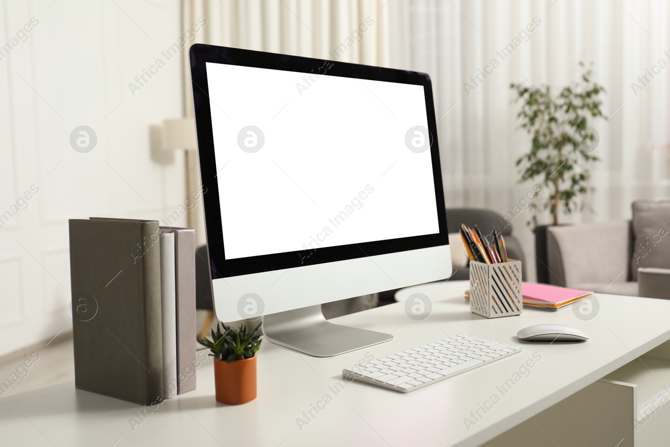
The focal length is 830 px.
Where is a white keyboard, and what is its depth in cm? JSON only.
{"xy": [430, 363], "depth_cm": 116.1}
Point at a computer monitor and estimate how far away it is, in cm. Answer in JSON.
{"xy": [315, 189], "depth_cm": 130.6}
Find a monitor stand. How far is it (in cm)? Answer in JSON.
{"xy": [316, 332], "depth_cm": 134.7}
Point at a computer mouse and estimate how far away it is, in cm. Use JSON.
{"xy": [551, 334], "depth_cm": 125.3}
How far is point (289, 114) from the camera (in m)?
1.285
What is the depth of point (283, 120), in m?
1.276
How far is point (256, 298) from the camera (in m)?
1.206
